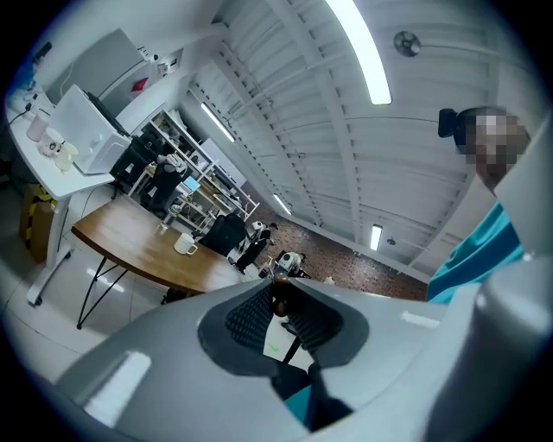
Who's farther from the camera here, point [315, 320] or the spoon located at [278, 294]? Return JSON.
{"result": "spoon located at [278, 294]"}
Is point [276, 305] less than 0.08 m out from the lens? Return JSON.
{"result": false}
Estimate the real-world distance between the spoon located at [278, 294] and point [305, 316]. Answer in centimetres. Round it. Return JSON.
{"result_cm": 3}
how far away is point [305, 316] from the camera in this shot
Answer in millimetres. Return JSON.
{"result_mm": 76}
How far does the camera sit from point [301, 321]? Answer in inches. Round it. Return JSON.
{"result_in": 3}
